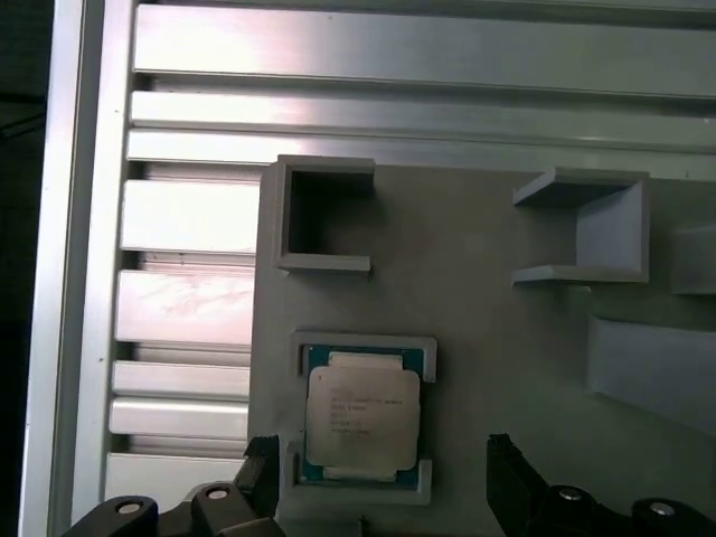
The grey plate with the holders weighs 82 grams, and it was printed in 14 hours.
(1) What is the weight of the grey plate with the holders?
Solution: 82 grams
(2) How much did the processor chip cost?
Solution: The photo doesn't show a price, so I can't tell what it cost.
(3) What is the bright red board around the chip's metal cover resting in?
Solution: The board around the metal cover is blue-green rather than red, and it rests in a grey holder.
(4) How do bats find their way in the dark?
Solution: Many bats use echolocation, making high-pitched calls and listening for the echoes.
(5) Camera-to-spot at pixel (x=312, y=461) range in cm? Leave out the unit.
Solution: 16.9
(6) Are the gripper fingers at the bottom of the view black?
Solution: Yes, the gripper fingers are black.
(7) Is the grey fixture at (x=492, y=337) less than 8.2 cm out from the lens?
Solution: No.
